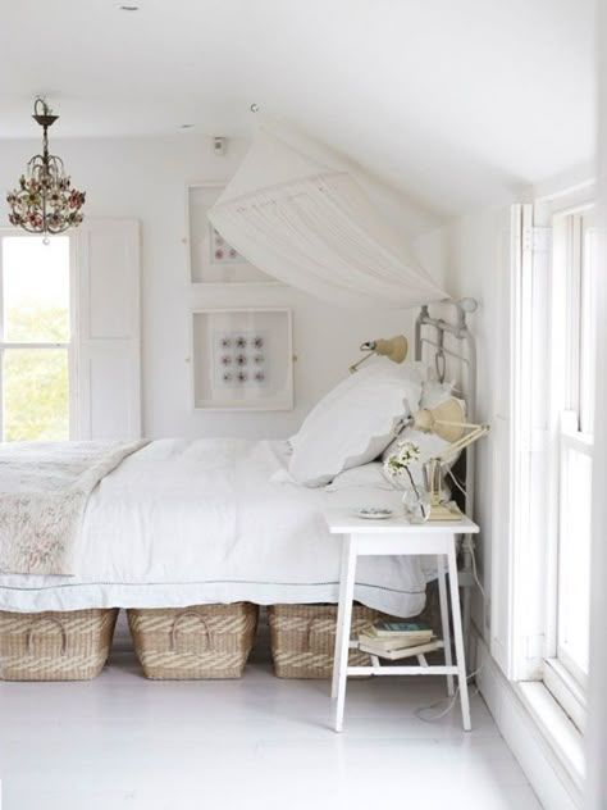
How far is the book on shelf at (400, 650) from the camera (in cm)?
377.7
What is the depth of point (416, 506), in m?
3.778
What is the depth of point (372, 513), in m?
3.752
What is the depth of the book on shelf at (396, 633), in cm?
382.6
